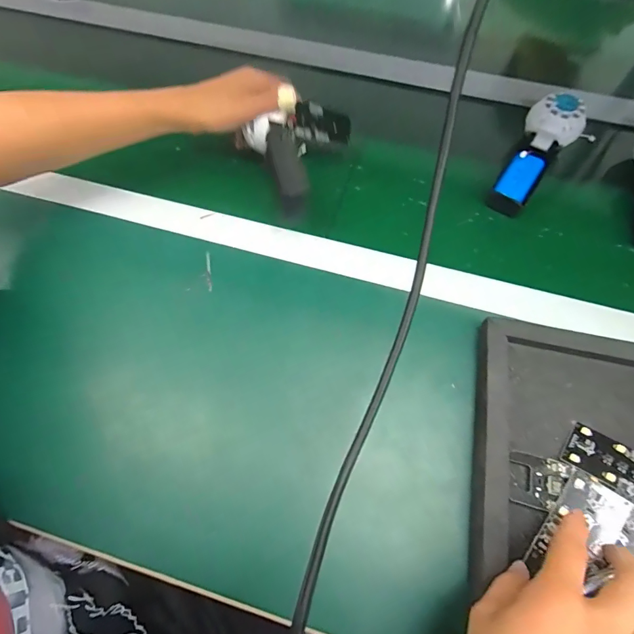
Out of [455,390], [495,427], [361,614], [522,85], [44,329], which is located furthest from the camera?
[522,85]

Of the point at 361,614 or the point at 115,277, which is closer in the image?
the point at 361,614

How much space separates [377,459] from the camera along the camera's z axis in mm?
330

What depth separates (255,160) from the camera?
0.483 m

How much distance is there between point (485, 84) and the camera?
53.3 centimetres

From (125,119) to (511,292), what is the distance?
0.428 metres

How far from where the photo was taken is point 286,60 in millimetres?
563

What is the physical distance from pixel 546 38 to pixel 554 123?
59.4 cm

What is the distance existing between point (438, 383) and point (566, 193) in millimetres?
299

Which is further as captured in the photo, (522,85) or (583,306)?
(522,85)

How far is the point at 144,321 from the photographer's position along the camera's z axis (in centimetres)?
40.4

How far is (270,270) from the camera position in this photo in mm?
393

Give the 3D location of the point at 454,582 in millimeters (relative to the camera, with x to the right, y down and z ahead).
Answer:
(103, 200, 285)

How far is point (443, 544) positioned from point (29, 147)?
1.651 feet

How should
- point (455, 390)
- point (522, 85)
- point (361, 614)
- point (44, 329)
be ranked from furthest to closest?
point (522, 85) > point (44, 329) > point (455, 390) > point (361, 614)

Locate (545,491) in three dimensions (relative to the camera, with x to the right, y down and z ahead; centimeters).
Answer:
(18.0, 13.8, 30.0)

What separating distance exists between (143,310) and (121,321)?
0.088ft

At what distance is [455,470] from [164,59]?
71.2 cm

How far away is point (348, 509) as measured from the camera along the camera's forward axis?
12.31 inches

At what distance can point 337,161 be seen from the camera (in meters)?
0.465

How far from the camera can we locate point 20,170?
0.370m

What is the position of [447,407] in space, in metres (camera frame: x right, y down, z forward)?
(0.121, 0.083, 0.350)

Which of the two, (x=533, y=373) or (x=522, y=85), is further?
(x=522, y=85)
